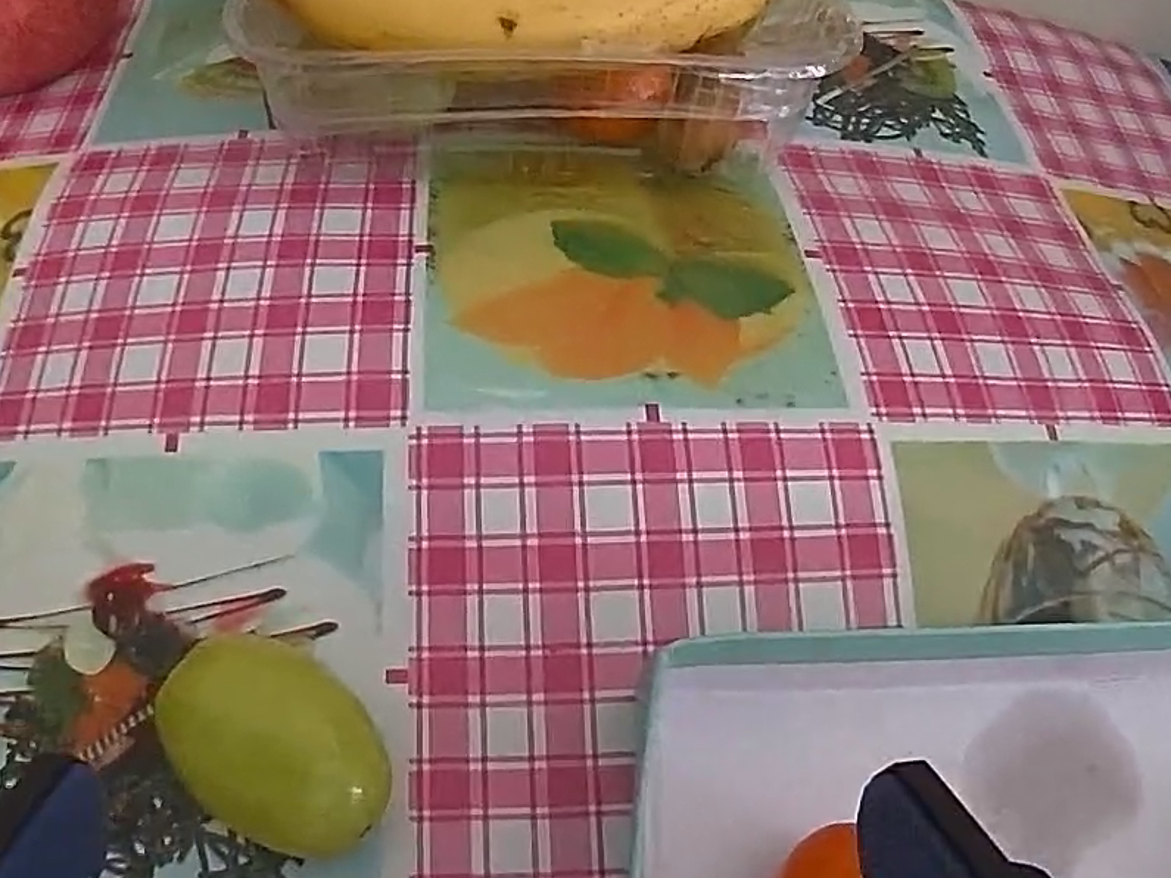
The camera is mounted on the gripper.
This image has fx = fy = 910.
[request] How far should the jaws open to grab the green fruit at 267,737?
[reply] 4.8 centimetres
